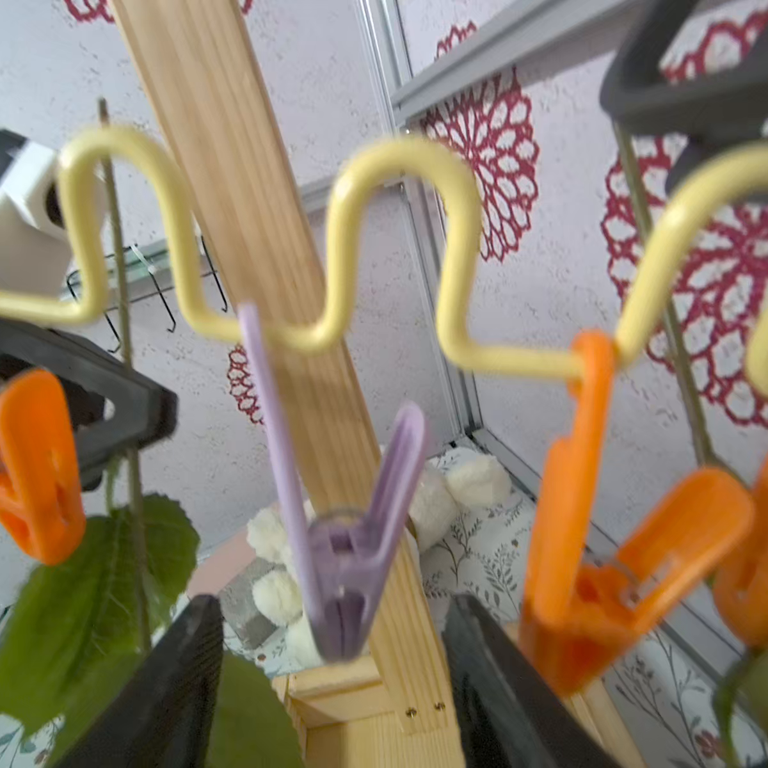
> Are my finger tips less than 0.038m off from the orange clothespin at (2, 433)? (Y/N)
N
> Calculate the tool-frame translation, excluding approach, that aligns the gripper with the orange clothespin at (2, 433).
left 0.073m, then up 0.036m
